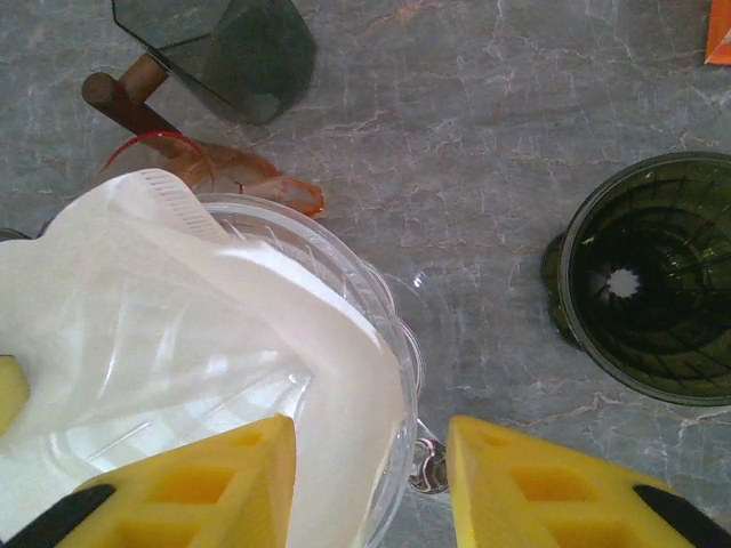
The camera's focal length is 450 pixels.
**Question:** Suppose the filter got nudged directly away from the dark green dripper. Would it move to the left or right in the image?
a: right b: left
**Answer:** b

**Question:** Sweeping a sheet leftward across the whole view, which ends up covered last: the dark green dripper or the filter?
a: the filter b: the dark green dripper
**Answer:** a

